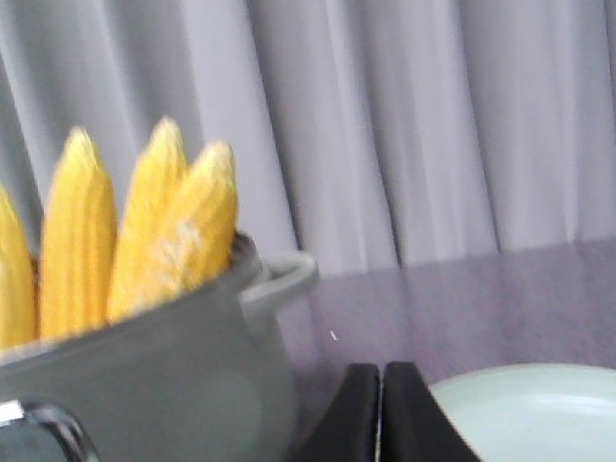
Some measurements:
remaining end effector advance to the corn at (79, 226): 29.7 cm
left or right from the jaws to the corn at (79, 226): left
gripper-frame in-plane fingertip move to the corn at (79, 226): left: 20.3 cm / down: 5.8 cm
